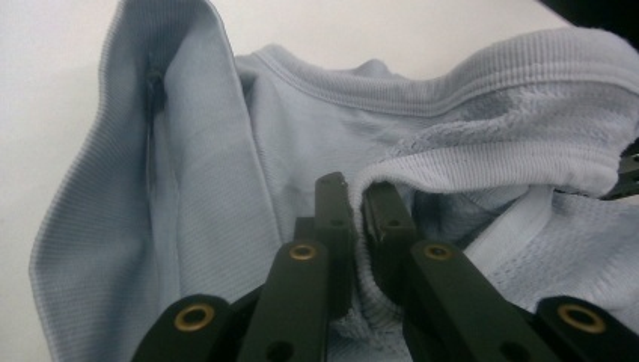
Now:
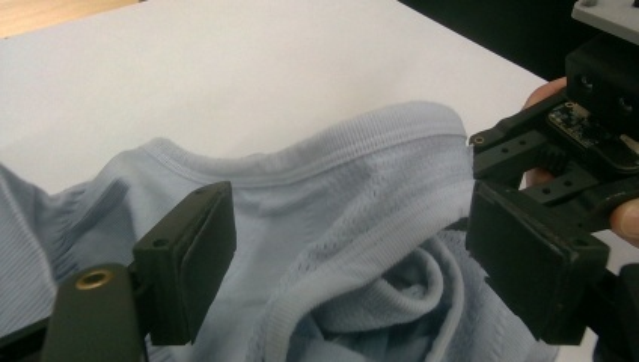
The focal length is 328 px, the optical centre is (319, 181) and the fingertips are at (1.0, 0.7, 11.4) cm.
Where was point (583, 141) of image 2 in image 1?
out of view
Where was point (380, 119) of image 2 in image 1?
[548, 44]
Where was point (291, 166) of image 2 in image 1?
[437, 98]
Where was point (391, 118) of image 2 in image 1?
[565, 45]
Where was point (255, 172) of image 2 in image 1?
[390, 97]
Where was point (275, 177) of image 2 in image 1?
[414, 106]
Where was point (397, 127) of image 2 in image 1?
[569, 58]
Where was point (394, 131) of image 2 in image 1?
[563, 63]
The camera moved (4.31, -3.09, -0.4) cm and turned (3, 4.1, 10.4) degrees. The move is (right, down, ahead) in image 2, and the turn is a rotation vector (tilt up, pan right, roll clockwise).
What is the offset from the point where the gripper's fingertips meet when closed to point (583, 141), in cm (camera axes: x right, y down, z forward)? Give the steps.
Match in image 1: out of view, so can't triangulate
Depth by eye: about 15.5 cm
Right of the camera = (x - centre x) * depth / focal length = (583 - 319) * 15.5 / 328 = 12.5 cm
Down from the camera = (y - centre y) * depth / focal length = (141 - 181) * 15.5 / 328 = -1.9 cm
From the fingertips = (right, down, depth) - fingertips = (12.5, -1.9, 15.5) - (1.0, 0.7, 11.4) = (11.5, -2.6, 4.1) cm
Between the fingers? no
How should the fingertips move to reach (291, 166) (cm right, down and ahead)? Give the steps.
Match in image 1: (437, 98)
Lens distortion: small
Corrected for the turn = (437, 98) rotated by (-3, -4.1, -10.4) degrees = (395, 100)
Parallax in x = 395 - 291 = 104 px
Pixels from centre = 395 - 319 = 76 px
Depth = (focal length * move right - pixels from centre * move ahead) / parallax = (328 * 4.31 - 76 * (-0.4)) / 104 = (1413.68 - (-30.4)) / 104 = 1444.08 / 104 = 13.9 cm
Right of the camera = (x - centre x) * depth / focal length = (291 - 319) * 13.9 / 328 = -1.2 cm
Down from the camera = (y - centre y) * depth / focal length = (166 - 181) * 13.9 / 328 = -0.6 cm
From the fingertips = (right, down, depth) - fingertips = (-1.2, -0.6, 13.9) - (1.0, 0.7, 11.4) = (-2.2, -1.3, 2.5) cm
Between the fingers? no
